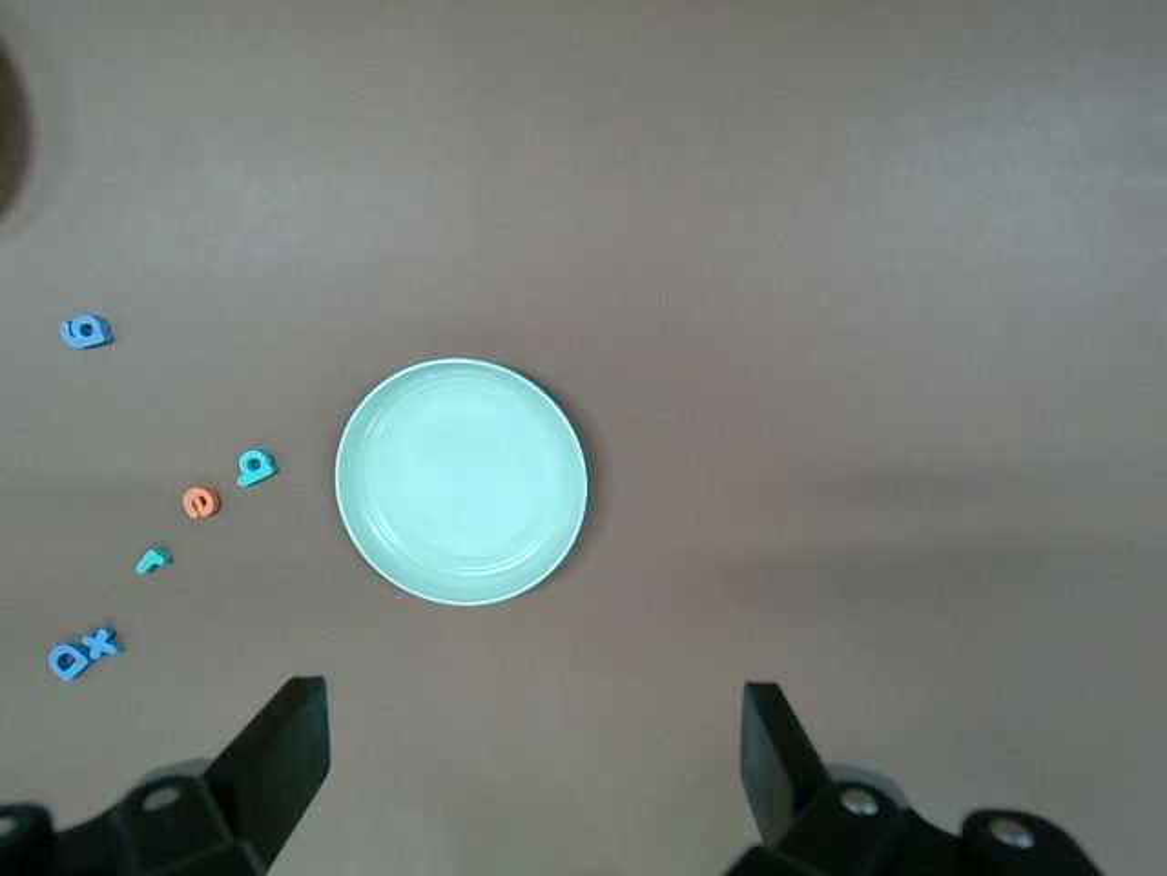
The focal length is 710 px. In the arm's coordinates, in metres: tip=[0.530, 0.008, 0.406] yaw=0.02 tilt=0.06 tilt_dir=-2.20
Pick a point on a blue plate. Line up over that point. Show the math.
Blue plate: at (460, 460)
Spot straight below the gripper: (587, 433)
Error right in the picture ≈ -0.102 m
Error up in the picture ≈ -0.022 m
Picture right, in the arm's axes = (cos(yaw), sin(yaw)) = (cos(0.02), sin(0.02)) = (1.000, 0.020)
Picture up, in the arm's axes = (-sin(yaw), cos(yaw)) = (-0.020, 1.000)
Move = error right × picture right + error up × picture up = -0.102 × (1.000, 0.020) + (-0.022) × (-0.020, 1.000) = (-0.102, -0.024) m
New position = tip + move = (0.530, 0.008) + (-0.102, -0.024) = (0.428, -0.016) m
Length of the move = √((-0.102)² + (-0.024)²) = 0.105 m
Lined up to begin with (within 0.02 m)? 0.105 ≥ 0.02, so no
